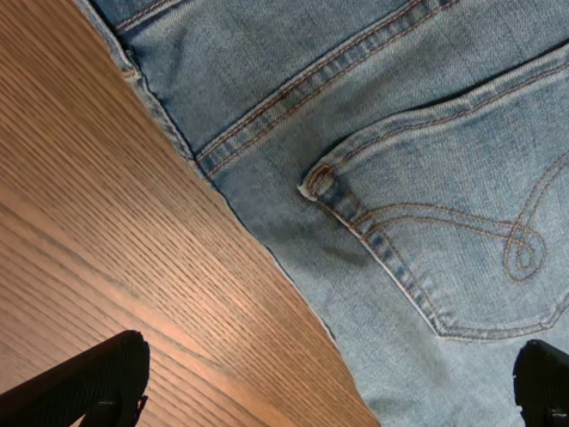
The jeans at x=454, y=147 are located 0.13 metres from the end effector's fingertips.
